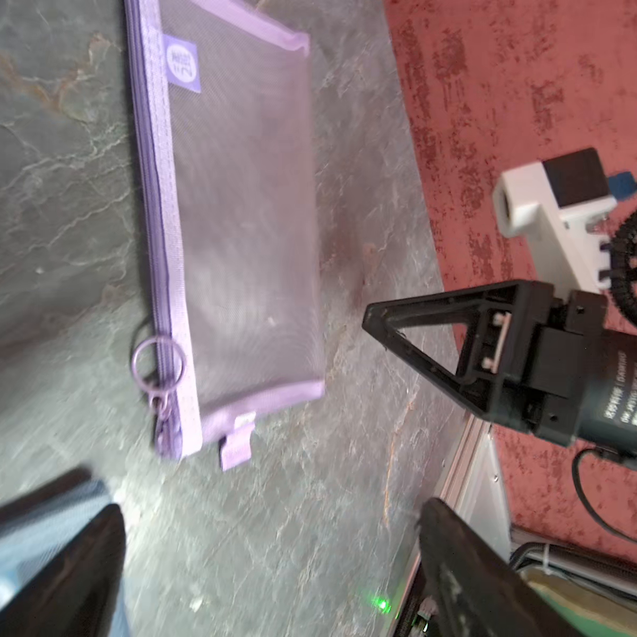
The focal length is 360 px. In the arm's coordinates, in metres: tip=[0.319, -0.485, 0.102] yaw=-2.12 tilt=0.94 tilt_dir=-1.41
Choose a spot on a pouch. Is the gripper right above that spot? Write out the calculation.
Pouch: at (242, 220)
Spot straight below the gripper: (132, 454)
Offset right in the image: about 0.058 m
Offset up in the image: about 0.110 m
Image right, in the arm's axes = (cos(yaw), sin(yaw)) = (cos(-2.12), sin(-2.12)) = (-0.522, -0.853)
Image up, in the arm's axes = (-sin(yaw), cos(yaw)) = (0.853, -0.522)
Move = offset right * image right + offset up * image up = 0.058 * (-0.522, -0.853) + 0.110 * (0.853, -0.522) = (0.064, -0.107) m
New position = tip + move = (0.319, -0.485) + (0.064, -0.107) = (0.383, -0.592) m
Distance to move = sqrt(0.064^2 + (-0.107)^2) = 0.125 m
Lined up (within 0.02 m)? 0.125 >= 0.02, so no
